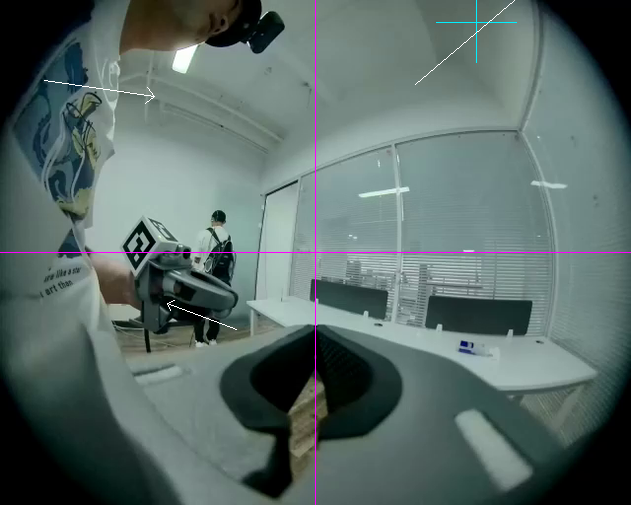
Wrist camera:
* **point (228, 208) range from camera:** 2.24 metres
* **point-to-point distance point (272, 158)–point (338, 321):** 3.11 metres
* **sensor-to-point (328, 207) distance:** 1.60 metres
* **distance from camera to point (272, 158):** 2.69 metres
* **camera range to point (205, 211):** 2.00 metres
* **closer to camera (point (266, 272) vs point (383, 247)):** Point (383, 247)
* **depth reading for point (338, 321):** 1.04 metres
